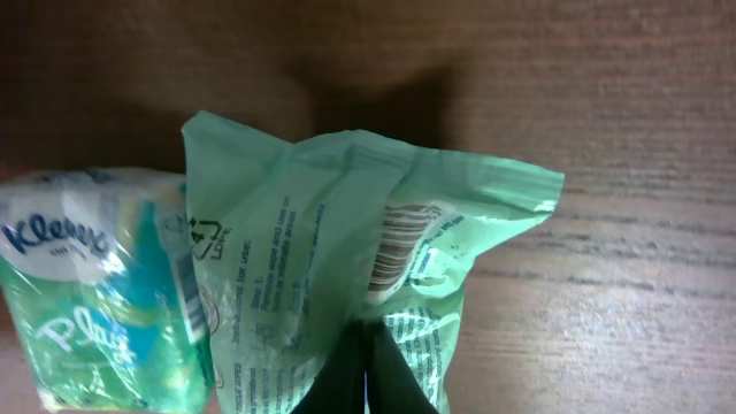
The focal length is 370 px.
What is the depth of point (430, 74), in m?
0.098
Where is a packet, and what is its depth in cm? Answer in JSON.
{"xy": [346, 220], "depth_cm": 8.0}
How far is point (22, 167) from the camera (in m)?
0.124
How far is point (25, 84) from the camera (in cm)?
11.4
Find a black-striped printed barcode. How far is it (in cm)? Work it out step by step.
Location: (407, 219)
Edge pixels: (369, 284), (416, 205)
Size in pixels = sqrt((416 - 369)^2 + (284 - 205)^2) = 92 px
Physical size: about 2.1 cm
Distance = focal length * physical size / size in pixels = 370 * 2.1 / 92 = 8.4 cm
